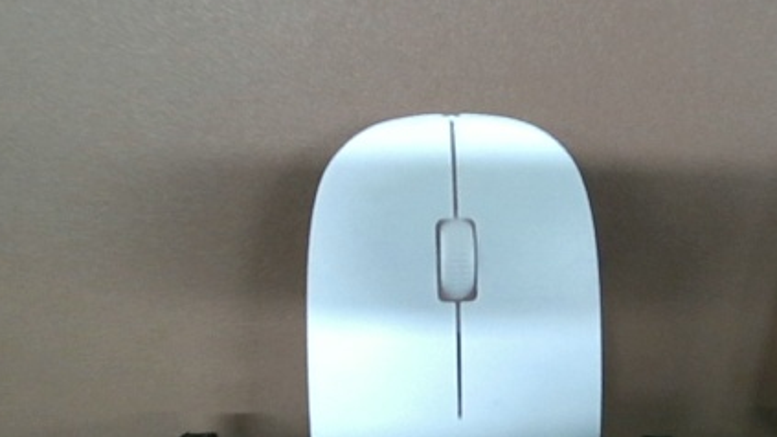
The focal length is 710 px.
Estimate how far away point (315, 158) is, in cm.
15.1
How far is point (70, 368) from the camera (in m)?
0.153
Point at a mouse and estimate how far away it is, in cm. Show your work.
Position in the image: (454, 369)
Endpoints: (307, 365), (601, 365)
Size in pixels = 601 − 307 = 294 px
True size ≈ 5.9 cm
Depth = focal length × true size ÷ size in pixels = 710 × 5.9 ÷ 294 = 14.2 cm
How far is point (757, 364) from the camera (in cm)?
16.9
